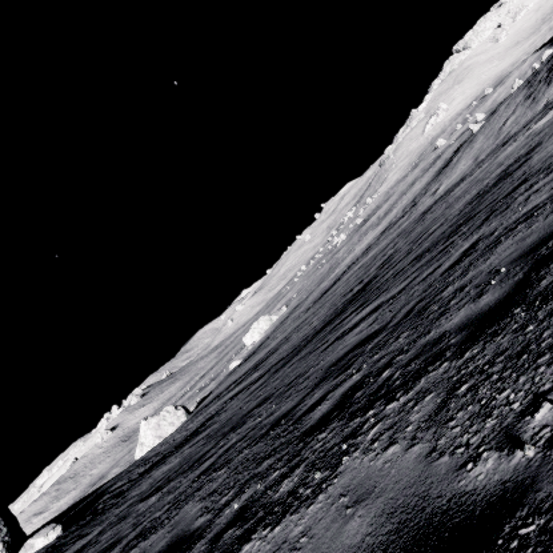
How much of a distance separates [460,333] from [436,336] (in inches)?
20.3

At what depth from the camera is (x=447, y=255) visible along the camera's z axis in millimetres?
9000

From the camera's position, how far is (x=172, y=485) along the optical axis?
950 cm

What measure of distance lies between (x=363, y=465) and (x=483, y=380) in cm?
101

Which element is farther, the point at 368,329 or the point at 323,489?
the point at 368,329

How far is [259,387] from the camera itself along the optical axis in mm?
14993

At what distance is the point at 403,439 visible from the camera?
293 centimetres

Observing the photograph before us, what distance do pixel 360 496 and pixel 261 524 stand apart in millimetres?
1243

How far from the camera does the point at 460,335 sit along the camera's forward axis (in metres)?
3.93

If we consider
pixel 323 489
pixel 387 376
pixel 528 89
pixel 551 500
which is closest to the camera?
pixel 551 500

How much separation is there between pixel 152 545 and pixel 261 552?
11.6ft

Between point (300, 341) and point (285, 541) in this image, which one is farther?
point (300, 341)

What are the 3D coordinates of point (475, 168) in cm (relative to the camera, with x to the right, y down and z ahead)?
(1361, -742, 2794)

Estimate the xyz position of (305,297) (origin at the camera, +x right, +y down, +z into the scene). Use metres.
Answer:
(4.43, 2.83, 61.86)

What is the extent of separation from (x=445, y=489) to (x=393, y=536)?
0.33 m

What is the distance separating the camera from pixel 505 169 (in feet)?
50.4

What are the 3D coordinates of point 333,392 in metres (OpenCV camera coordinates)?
(0.77, 1.50, 5.74)

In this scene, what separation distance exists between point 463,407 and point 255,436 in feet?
17.0

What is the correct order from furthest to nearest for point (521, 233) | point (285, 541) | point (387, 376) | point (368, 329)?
point (368, 329)
point (521, 233)
point (387, 376)
point (285, 541)

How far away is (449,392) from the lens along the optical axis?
9.81 feet

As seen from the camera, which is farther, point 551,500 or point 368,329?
point 368,329

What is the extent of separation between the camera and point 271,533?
329 centimetres

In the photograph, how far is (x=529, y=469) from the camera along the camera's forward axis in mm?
1783
